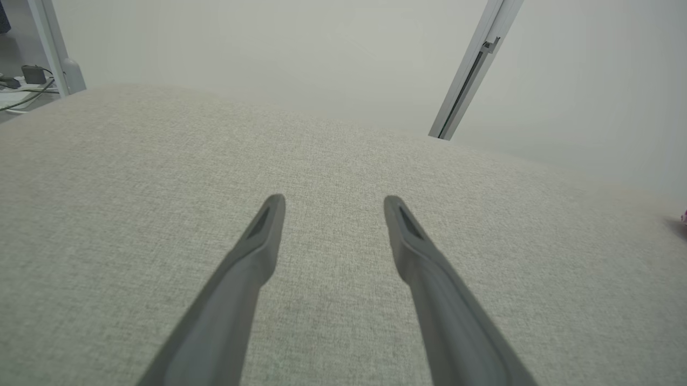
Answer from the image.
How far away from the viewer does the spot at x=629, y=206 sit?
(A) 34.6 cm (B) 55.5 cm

A

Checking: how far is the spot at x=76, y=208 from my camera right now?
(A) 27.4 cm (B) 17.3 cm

B

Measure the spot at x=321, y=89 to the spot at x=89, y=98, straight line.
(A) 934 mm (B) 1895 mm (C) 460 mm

C

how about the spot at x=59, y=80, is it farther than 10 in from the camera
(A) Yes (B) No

A

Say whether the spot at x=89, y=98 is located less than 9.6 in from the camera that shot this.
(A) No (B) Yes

A

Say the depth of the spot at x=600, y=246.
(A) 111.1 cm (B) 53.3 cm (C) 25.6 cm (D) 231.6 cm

C

